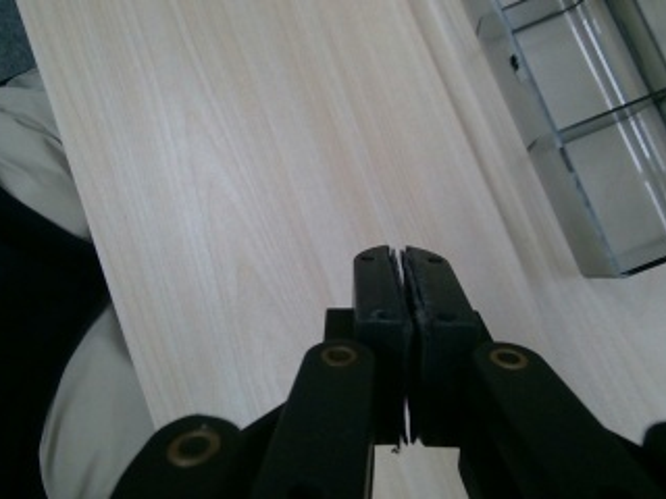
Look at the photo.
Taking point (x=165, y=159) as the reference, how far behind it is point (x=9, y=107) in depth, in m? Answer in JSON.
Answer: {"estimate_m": 0.112}
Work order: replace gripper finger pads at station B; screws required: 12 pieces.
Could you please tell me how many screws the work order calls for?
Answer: The work order calls for 12 screws.
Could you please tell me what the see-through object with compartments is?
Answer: It is a clear, divided container, much like an organizer tray.
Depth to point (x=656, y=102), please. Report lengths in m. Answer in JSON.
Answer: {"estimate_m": 0.201}
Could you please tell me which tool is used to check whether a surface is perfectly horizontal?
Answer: A spirit level.
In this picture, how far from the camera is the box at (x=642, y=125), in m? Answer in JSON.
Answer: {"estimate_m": 0.201}
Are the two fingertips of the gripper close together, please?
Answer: Yes, they are.
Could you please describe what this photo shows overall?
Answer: The photo looks down on a light wood-grain surface, with a black two-fingered gripper reaching in from the bottom. A clear container with dividers sits at the upper right. Pale and black fabric can be seen along the left side.
